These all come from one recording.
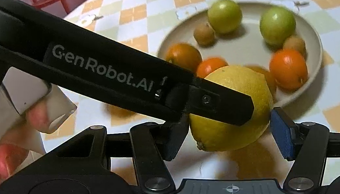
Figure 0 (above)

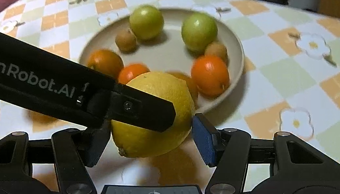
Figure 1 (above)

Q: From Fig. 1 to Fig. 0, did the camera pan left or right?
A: Left
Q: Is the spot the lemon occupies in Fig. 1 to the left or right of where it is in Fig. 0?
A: Left
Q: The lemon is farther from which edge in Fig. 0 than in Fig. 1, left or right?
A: Left
